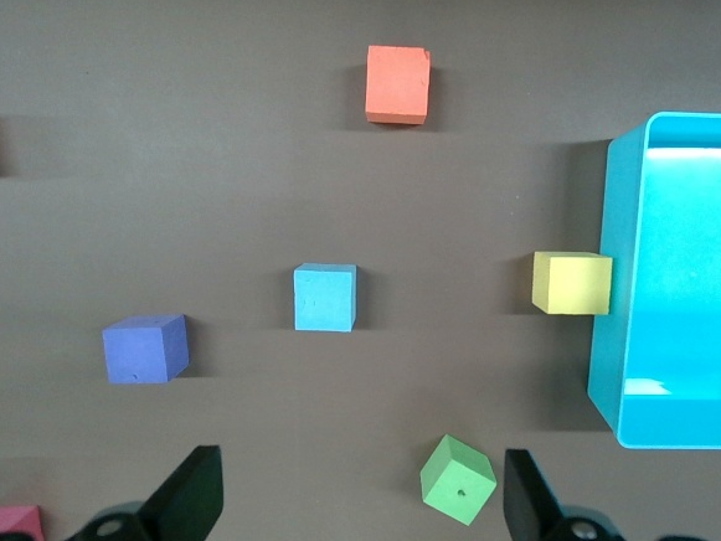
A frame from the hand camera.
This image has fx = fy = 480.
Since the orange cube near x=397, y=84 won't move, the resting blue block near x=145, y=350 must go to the right in the image to meet it.
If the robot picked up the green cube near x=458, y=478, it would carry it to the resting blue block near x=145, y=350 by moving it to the left in the frame.
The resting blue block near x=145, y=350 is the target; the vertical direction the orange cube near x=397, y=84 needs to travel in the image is down.
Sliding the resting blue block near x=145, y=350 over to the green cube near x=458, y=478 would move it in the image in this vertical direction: down.
